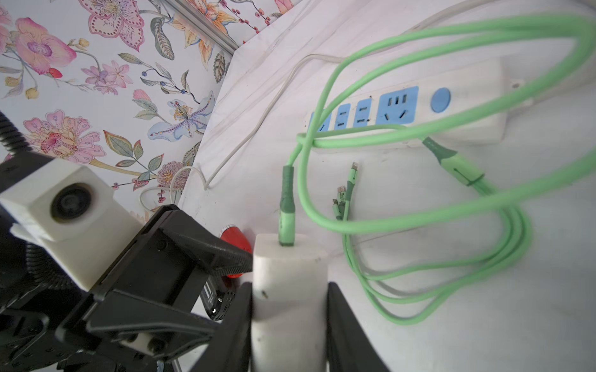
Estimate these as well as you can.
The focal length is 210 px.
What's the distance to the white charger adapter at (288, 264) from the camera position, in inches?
3.0 inches
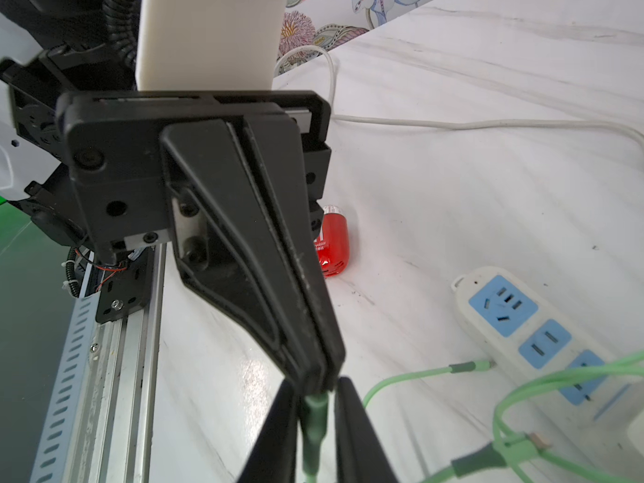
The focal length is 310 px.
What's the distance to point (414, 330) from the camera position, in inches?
10.8 inches
